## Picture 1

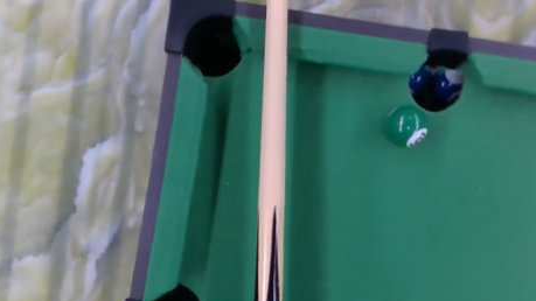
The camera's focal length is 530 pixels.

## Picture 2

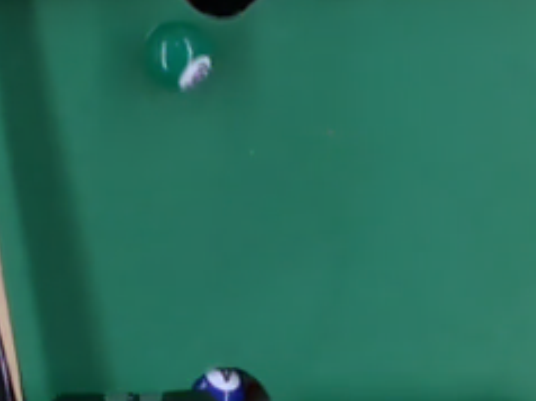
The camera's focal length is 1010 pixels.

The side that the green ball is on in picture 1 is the right.
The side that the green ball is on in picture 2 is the left.
